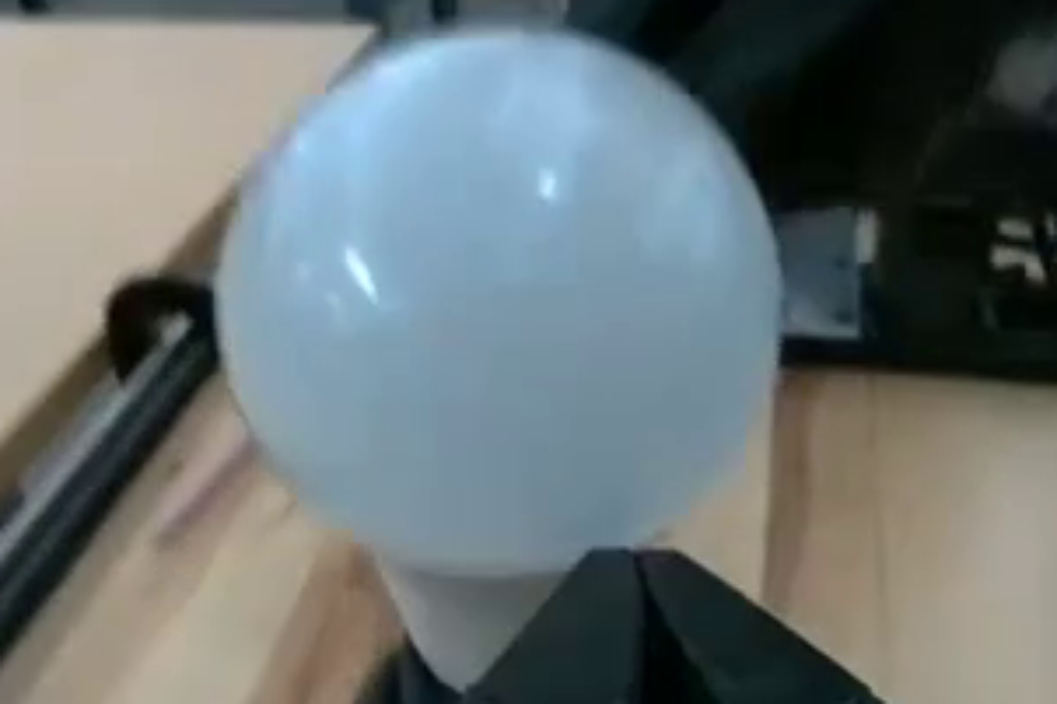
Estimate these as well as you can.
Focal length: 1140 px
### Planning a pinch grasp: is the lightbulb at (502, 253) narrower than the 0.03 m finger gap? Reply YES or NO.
NO

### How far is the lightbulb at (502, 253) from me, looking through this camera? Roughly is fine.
The lightbulb at (502, 253) sits 5 in from the camera.

